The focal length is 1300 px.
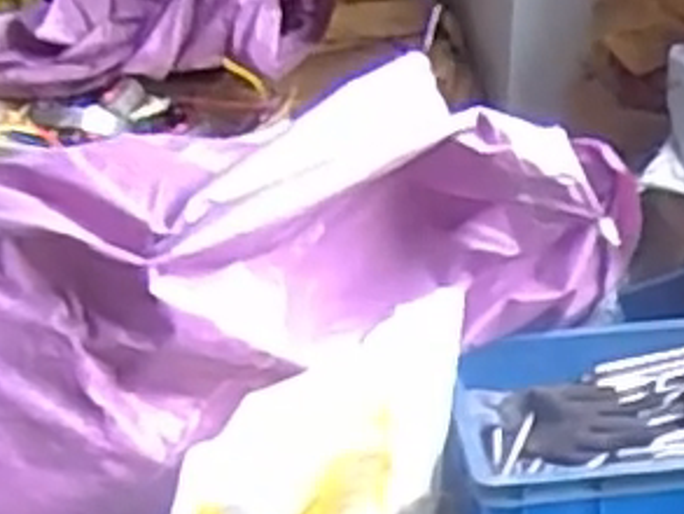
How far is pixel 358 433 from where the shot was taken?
1107 millimetres

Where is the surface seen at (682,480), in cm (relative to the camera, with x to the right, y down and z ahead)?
(28.4, 18.8, 105.9)

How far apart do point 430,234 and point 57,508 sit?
1.447 feet

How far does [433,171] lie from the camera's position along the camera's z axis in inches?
43.86

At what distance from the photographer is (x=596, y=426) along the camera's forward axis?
47.67 inches

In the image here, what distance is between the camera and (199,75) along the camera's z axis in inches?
70.33

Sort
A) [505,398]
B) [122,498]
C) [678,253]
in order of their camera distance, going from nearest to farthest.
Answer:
[122,498], [505,398], [678,253]

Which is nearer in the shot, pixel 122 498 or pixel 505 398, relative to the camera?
pixel 122 498

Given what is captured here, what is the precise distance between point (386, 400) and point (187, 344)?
0.185 m

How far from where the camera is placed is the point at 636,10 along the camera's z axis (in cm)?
175.7

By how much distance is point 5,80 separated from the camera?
1827 mm

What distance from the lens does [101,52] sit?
71.88 inches

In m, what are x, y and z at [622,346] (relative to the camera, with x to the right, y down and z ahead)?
(0.290, 0.094, 1.326)

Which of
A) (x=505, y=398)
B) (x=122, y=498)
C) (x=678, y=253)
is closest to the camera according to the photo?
(x=122, y=498)

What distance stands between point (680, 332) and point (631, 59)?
588mm

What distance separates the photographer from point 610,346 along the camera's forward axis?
1.331m

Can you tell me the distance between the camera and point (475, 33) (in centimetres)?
284.6

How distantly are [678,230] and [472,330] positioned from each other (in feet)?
1.391

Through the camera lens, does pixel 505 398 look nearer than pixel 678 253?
Yes

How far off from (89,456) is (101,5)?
0.944 m

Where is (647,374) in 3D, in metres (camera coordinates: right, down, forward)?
(0.302, 0.117, 1.259)

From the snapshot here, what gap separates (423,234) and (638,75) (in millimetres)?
692
